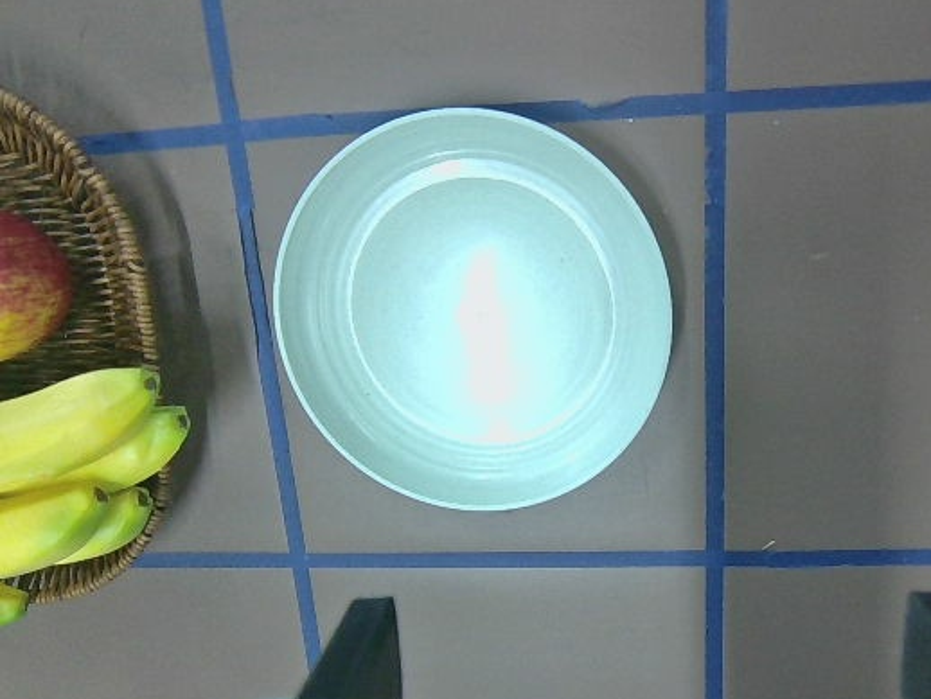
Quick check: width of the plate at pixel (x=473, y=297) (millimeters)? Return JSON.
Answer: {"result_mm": 195}
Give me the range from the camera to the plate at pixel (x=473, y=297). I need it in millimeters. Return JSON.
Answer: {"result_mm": 426}
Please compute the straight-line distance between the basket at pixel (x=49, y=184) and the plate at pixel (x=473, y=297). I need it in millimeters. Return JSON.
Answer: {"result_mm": 224}
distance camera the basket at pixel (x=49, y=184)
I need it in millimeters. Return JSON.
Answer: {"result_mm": 426}
